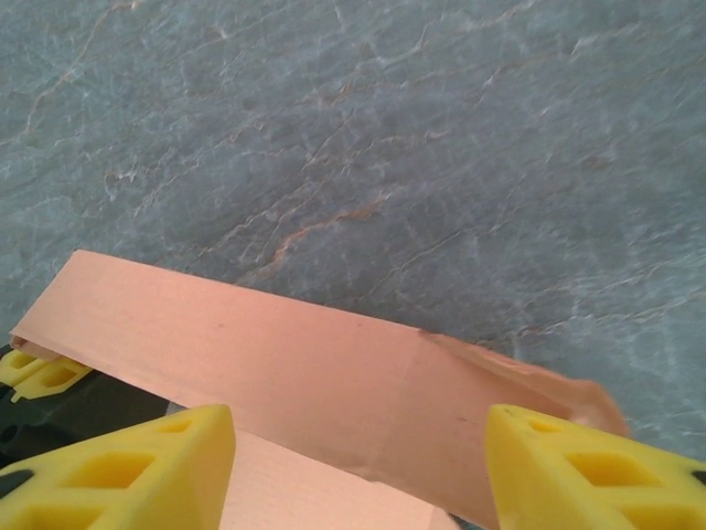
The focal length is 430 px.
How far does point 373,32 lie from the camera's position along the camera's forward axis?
0.294 meters

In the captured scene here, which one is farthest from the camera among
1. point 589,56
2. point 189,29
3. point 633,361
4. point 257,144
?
point 189,29

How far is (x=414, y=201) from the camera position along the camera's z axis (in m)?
0.265

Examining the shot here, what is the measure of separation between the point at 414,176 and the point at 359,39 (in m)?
0.111

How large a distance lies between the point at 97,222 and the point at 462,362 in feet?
1.180

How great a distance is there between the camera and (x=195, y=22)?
35.8cm

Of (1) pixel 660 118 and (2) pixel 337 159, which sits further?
(2) pixel 337 159

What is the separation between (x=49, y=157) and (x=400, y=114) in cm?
34.0

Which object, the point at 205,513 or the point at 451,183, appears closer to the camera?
the point at 205,513

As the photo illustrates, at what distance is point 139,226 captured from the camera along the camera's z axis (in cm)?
34.5

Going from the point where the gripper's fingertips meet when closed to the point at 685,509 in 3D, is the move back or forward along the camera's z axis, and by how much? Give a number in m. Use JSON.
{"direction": "back", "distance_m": 0.036}

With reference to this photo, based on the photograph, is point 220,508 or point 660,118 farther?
point 660,118

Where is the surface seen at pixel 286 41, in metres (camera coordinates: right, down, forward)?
(-0.053, -0.164, 0.320)

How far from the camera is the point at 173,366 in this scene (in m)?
0.124

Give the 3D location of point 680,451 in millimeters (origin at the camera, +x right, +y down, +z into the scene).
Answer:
(151, 89, 200)

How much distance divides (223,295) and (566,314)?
17.7 centimetres

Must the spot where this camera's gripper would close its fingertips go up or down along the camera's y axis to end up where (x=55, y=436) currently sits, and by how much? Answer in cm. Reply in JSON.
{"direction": "down", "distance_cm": 2.9}

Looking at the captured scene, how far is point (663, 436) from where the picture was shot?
203 mm

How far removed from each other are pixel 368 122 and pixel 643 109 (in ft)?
0.512

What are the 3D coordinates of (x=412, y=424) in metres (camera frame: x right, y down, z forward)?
(0.013, 0.039, 0.102)

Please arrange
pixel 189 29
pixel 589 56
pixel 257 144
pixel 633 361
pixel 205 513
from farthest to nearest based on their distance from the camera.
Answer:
pixel 189 29, pixel 257 144, pixel 589 56, pixel 633 361, pixel 205 513

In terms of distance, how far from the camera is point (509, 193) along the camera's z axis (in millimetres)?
245

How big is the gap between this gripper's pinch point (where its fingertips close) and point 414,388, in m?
0.018

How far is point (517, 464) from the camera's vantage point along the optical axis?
0.251 ft

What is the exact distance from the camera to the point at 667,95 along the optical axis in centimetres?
22.4

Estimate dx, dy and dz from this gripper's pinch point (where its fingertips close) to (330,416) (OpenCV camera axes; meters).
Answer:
(-0.007, 0.002, 0.011)

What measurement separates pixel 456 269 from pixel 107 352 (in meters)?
0.180
